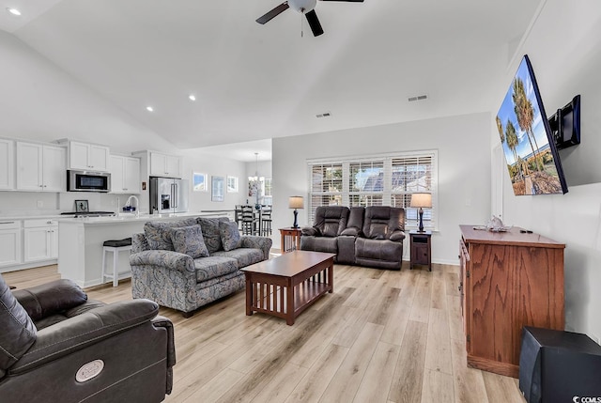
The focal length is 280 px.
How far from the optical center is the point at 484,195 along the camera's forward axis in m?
4.74

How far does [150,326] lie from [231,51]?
12.6 ft

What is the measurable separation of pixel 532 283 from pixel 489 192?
11.2 ft

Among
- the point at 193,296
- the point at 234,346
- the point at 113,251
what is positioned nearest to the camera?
the point at 234,346

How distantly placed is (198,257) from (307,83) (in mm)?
3096

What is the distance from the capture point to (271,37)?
12.1 feet

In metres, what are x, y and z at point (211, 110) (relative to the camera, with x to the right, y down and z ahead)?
(-1.78, -1.83, 5.65)

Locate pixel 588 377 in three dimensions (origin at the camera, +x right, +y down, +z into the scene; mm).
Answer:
(1368, 834, 1338)

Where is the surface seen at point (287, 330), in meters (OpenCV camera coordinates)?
(-0.11, 1.16, 2.53)

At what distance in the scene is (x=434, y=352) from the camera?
7.08ft

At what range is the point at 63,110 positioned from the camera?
17.6ft

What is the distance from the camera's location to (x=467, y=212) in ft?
16.0

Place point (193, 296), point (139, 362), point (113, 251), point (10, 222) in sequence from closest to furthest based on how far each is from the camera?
1. point (139, 362)
2. point (193, 296)
3. point (113, 251)
4. point (10, 222)

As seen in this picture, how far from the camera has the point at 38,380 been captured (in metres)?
1.04

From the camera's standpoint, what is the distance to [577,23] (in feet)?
5.77

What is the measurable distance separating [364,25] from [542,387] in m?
3.59

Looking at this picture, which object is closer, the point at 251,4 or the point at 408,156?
the point at 251,4

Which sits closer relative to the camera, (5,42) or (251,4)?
(251,4)

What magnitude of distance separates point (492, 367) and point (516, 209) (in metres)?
1.95

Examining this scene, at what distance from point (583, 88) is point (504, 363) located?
1.79 m

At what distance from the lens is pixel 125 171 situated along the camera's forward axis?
6.66 m

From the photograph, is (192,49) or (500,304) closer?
(500,304)

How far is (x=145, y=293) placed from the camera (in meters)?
3.09
